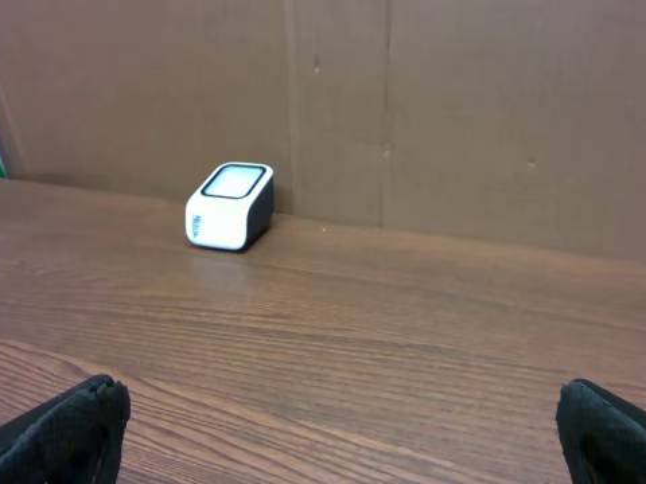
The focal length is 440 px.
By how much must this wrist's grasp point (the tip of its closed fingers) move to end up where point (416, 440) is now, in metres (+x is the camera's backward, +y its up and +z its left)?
(-0.213, -0.107, -0.061)

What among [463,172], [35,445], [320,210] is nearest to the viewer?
[35,445]

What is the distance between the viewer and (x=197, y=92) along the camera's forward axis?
27.33 inches

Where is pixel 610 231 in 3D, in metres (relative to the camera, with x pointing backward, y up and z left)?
(-0.537, 0.013, -0.371)

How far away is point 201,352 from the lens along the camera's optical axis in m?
0.403

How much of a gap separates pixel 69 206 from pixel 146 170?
0.137 meters

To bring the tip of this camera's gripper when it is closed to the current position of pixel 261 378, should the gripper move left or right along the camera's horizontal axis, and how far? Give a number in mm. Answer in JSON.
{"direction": "left", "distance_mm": 57}

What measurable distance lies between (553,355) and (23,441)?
408mm

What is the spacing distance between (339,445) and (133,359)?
206 mm

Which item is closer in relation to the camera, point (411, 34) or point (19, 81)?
point (411, 34)

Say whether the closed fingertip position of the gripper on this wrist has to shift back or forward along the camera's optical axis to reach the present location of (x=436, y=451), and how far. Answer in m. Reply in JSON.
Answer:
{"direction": "forward", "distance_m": 0.204}

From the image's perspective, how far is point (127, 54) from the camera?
71.9 centimetres

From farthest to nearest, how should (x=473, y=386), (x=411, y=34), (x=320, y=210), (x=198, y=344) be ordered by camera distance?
1. (x=320, y=210)
2. (x=411, y=34)
3. (x=198, y=344)
4. (x=473, y=386)

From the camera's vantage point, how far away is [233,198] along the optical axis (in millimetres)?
581

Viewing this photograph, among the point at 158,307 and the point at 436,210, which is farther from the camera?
the point at 436,210

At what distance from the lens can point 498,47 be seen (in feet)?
1.655

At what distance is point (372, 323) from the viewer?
0.435 m

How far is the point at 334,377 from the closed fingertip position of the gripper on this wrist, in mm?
286

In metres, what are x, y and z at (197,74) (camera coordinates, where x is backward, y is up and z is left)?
(-0.682, 0.258, 0.192)

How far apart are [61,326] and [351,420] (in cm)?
31.0

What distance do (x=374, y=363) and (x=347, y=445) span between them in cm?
9.0

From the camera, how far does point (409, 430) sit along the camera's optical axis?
1.033ft

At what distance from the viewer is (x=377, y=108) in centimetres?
59.0

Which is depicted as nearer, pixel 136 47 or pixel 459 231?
pixel 459 231

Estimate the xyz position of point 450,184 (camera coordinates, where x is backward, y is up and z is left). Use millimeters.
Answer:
(-593, 79, -176)

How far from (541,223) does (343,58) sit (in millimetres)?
346

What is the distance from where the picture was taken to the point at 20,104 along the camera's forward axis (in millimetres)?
862
